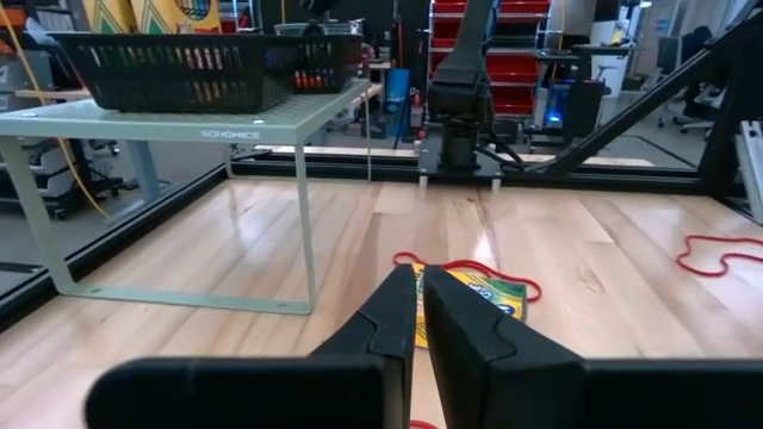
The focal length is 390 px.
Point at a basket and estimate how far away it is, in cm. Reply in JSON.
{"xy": [181, 73], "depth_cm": 27.2}
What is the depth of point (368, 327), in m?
0.070
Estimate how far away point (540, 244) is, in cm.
42.0
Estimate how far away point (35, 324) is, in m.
0.299
